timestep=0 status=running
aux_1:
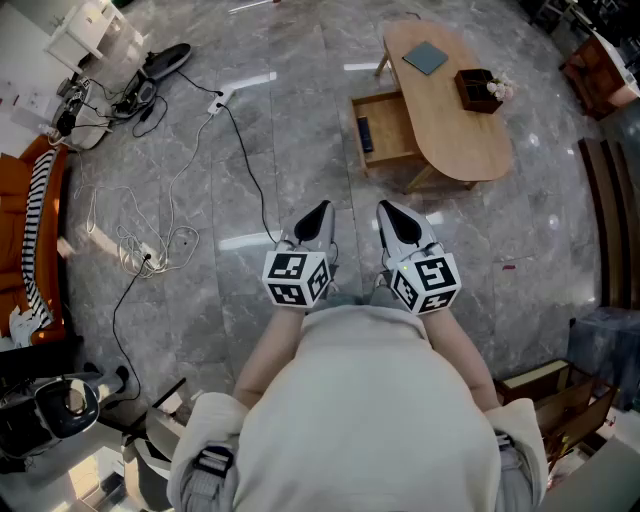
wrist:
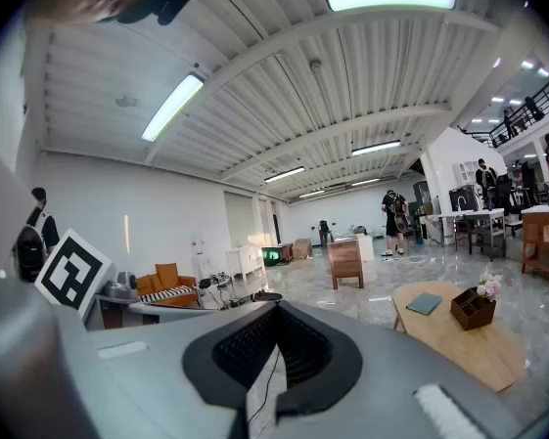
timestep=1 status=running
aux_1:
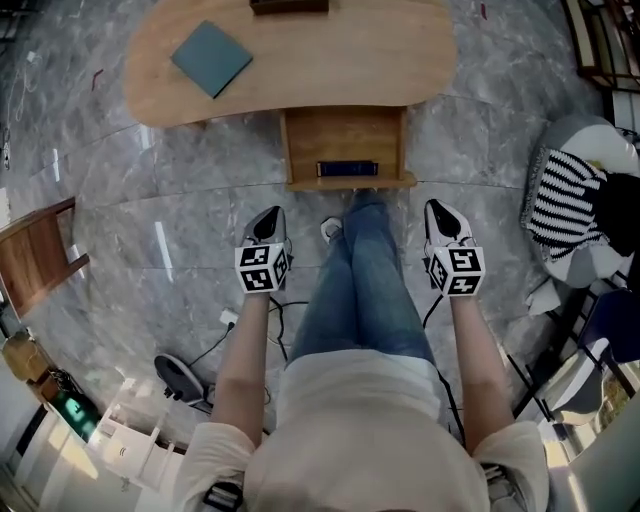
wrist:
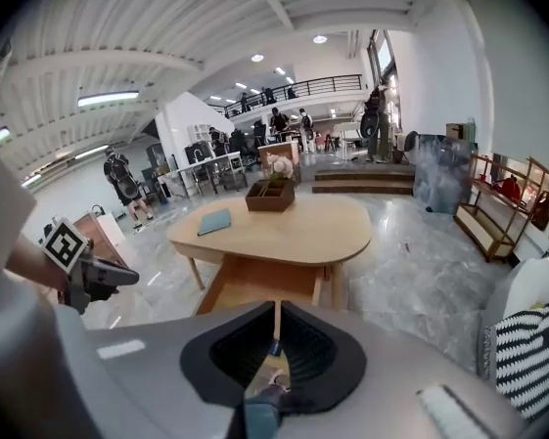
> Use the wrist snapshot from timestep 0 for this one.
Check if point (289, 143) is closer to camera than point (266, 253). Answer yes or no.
yes
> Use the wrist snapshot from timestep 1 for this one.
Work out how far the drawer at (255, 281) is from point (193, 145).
13.3 ft
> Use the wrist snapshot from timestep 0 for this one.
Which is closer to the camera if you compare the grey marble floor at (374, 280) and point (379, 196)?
the grey marble floor at (374, 280)
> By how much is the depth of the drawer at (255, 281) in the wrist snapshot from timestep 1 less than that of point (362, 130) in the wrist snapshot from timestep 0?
6.8 ft
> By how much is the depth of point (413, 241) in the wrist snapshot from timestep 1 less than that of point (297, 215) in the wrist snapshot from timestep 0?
13.9 ft
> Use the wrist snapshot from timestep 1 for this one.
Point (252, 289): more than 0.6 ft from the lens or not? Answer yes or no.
yes
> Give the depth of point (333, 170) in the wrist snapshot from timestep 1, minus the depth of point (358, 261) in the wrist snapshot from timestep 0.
1.4 ft
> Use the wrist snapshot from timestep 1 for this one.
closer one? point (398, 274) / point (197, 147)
point (398, 274)
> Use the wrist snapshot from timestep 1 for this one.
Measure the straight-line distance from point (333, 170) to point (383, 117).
3.9 ft
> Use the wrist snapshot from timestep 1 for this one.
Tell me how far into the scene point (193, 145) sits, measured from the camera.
10.8 ft
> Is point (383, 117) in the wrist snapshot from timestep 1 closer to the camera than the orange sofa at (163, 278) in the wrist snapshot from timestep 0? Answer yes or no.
yes
